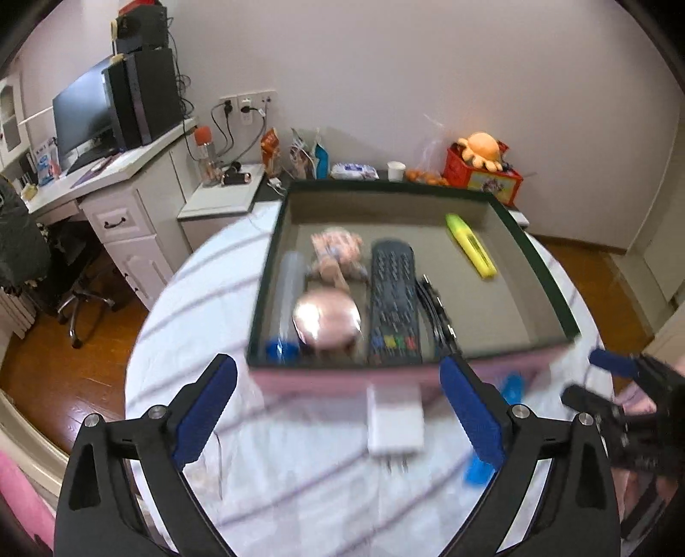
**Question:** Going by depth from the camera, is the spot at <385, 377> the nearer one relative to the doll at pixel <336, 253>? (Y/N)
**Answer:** Y

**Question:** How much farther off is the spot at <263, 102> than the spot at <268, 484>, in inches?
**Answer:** 29.1

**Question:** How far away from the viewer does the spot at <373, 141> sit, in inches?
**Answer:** 40.5

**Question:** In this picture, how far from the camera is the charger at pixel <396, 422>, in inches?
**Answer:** 6.4

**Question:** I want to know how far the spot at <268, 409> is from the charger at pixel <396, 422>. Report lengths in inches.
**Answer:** 3.8

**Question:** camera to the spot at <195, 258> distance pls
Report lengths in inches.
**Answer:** 11.7

